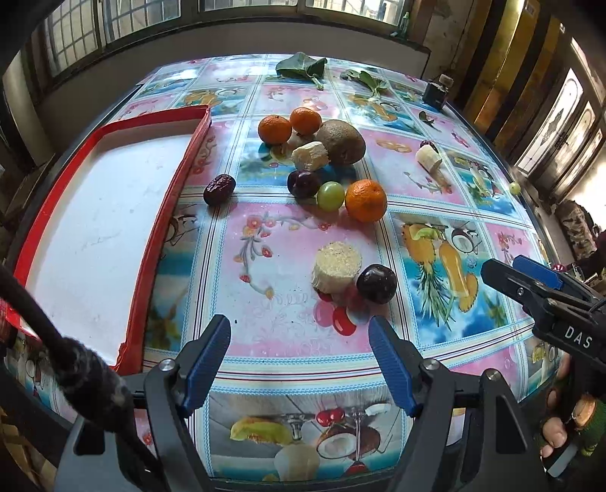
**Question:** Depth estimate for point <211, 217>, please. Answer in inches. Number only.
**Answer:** 7.2

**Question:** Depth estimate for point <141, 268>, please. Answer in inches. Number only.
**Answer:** 4.8

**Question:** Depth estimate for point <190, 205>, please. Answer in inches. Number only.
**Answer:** 7.4

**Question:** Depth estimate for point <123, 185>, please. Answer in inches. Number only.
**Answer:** 7.5

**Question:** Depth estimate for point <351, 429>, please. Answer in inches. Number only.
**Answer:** 4.4

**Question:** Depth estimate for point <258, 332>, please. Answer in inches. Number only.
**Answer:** 5.6

